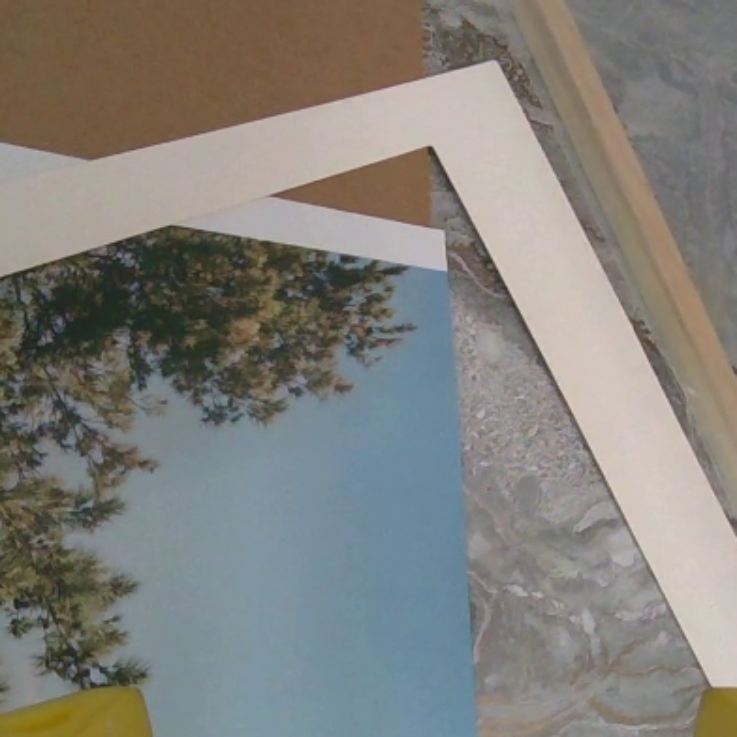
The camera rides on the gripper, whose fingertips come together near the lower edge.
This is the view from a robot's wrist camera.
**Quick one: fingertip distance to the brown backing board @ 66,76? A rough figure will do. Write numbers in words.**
Twenty-two centimetres

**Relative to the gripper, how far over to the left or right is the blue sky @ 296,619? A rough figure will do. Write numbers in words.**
Four centimetres to the left

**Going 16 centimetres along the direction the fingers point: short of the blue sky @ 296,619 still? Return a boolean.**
False

